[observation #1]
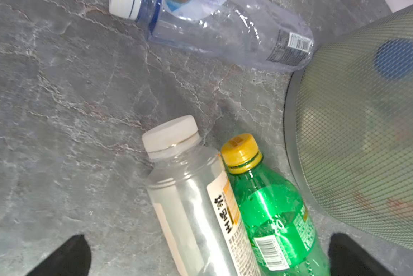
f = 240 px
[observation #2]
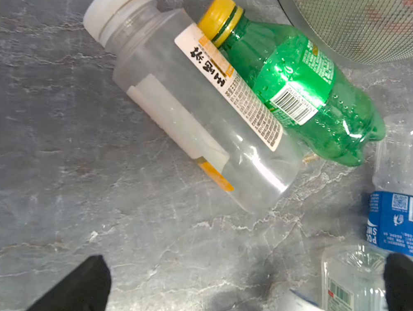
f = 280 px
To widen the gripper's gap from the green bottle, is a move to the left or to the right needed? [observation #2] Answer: left
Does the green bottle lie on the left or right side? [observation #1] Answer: right
